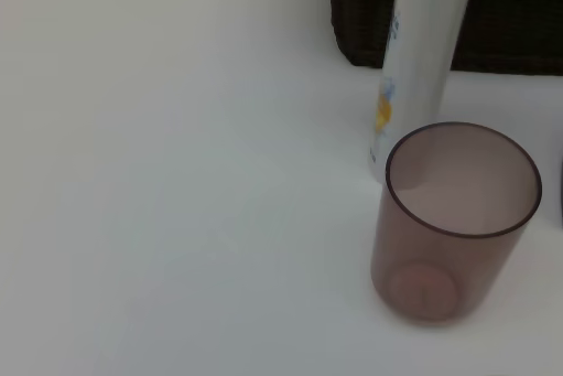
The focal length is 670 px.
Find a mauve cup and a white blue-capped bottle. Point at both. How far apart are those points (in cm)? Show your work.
Mauve cup: pixel (455, 223), depth: about 37.7 cm
White blue-capped bottle: pixel (422, 57), depth: about 37.9 cm
Offset across the image: about 9.5 cm
Depth offset = 37.9 - 37.7 = 0.2 cm
Straight-line distance = sqrt(offset across the image^2 + depth offset^2) = sqrt(9.5^2 + 0.2^2) = 9.5 cm
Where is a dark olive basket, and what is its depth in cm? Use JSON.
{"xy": [499, 24], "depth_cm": 46.1}
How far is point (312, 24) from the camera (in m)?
0.54
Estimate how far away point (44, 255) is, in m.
0.42
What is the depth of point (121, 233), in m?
0.43
